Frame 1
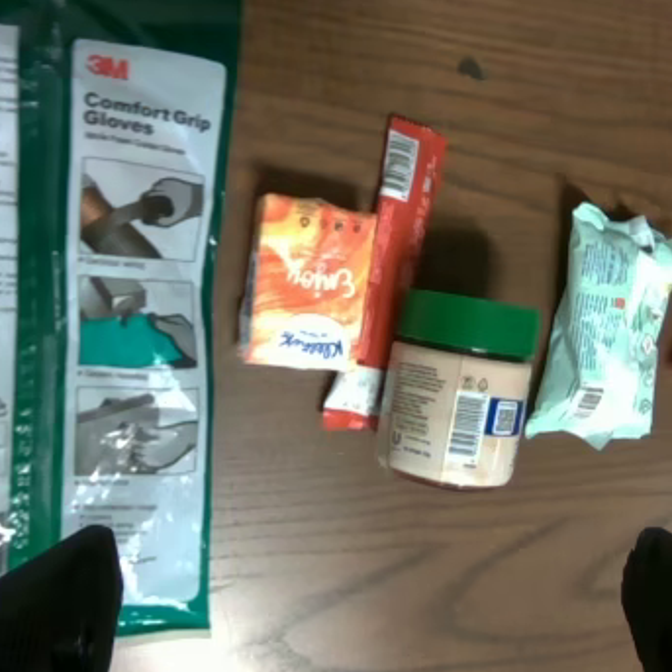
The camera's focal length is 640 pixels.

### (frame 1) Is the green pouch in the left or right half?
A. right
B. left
B

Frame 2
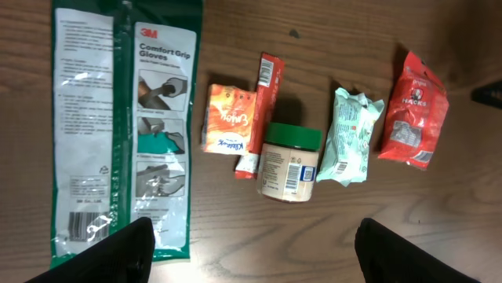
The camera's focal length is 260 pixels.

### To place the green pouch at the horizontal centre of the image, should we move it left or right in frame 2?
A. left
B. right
B

